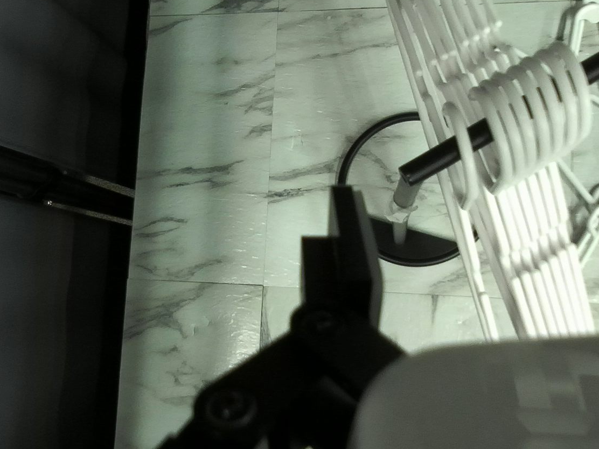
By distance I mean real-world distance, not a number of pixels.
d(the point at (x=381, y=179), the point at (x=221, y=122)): 18.8 cm
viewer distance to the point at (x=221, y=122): 65.6 cm
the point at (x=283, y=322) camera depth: 61.8 cm
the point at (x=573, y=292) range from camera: 35.5 cm
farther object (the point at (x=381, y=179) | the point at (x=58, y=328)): the point at (x=58, y=328)
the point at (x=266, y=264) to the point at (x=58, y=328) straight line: 28.3 cm
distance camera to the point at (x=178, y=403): 62.6 cm
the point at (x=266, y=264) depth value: 62.8 cm
